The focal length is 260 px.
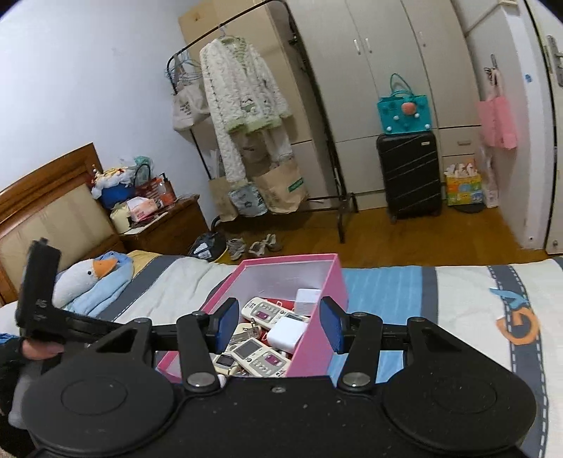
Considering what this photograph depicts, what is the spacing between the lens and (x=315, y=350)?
1.009 feet

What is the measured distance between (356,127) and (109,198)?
4.684 ft

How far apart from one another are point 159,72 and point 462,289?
2004 millimetres

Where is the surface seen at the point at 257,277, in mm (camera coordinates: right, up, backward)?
(-47, -65, -527)

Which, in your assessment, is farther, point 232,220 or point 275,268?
point 232,220

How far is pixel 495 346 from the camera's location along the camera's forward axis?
0.855 ft

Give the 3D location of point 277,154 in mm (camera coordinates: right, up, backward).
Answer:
(-25, 591, -1652)

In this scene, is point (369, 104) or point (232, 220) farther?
point (232, 220)

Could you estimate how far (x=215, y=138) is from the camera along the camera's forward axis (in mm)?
1711

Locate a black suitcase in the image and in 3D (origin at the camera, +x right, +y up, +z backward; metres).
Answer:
(410, 176), at (0.734, 0.389, -1.330)

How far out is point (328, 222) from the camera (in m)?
1.735

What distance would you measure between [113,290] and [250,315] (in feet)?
1.993

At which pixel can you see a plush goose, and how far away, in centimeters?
[84, 278], 74.6 centimeters

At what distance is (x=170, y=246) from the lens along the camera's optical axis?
47.80 inches

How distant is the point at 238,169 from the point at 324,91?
717 millimetres

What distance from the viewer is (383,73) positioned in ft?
3.974

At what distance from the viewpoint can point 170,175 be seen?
159.2 cm

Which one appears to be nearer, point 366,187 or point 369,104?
point 369,104

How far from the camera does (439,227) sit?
4.267 feet
